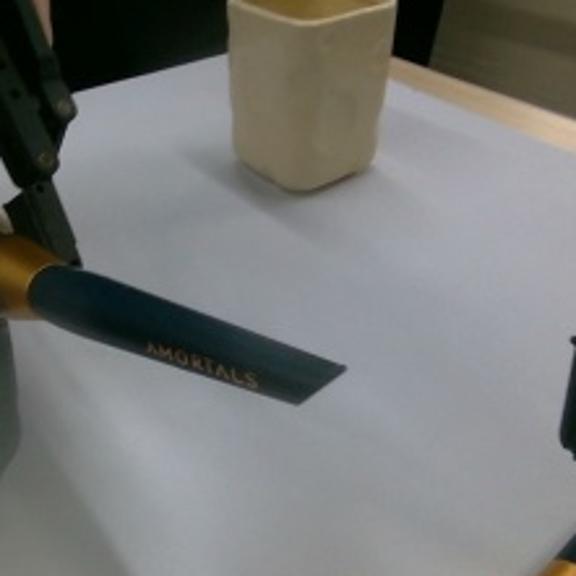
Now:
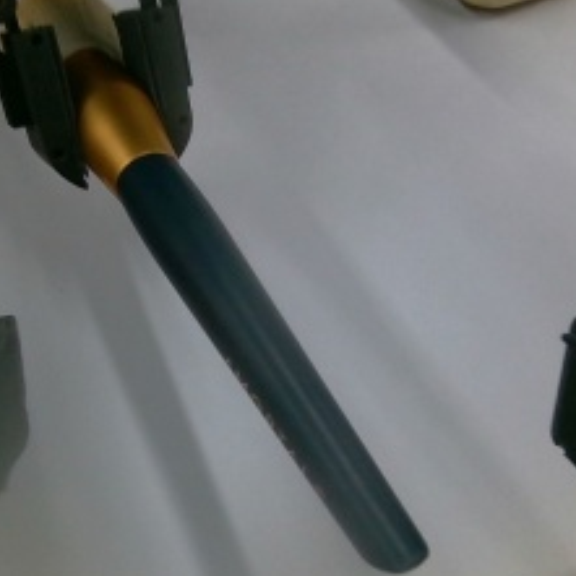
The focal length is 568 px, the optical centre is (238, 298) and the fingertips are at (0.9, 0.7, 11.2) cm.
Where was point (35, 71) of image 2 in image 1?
out of view
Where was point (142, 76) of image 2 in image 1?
[33, 234]
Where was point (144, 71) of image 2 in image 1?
[35, 229]
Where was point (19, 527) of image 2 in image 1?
out of view
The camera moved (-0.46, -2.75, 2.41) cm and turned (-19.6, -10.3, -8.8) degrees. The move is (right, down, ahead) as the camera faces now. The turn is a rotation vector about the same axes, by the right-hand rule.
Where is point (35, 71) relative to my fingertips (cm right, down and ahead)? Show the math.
Match in image 1: out of view, so can't triangulate
Depth by eye ≈ 13.5 cm
Right of the camera = (x - centre x) × depth / focal length = (35 - 238) × 13.5 / 568 = -4.8 cm
Down from the camera = (y - centre y) × depth / focal length = (71 - 298) × 13.5 / 568 = -5.4 cm
Offset = (right, down, depth) - fingertips = (-4.8, -5.4, 13.5) - (0.9, 0.7, 11.2) = (-5.7, -6.1, 2.3) cm
If I closed now, would that point be between the fingertips? no
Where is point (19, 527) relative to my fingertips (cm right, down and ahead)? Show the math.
Match in image 1: out of view, so can't triangulate
Depth by eye ≈ 17.7 cm
Right of the camera = (x - centre x) × depth / focal length = (19 - 238) × 17.7 / 568 = -6.8 cm
Down from the camera = (y - centre y) × depth / focal length = (527 - 298) × 17.7 / 568 = 7.1 cm
Offset = (right, down, depth) - fingertips = (-6.8, 7.1, 17.7) - (0.9, 0.7, 11.2) = (-7.7, 6.4, 6.5) cm
If I closed now, would that point be between the fingertips? no
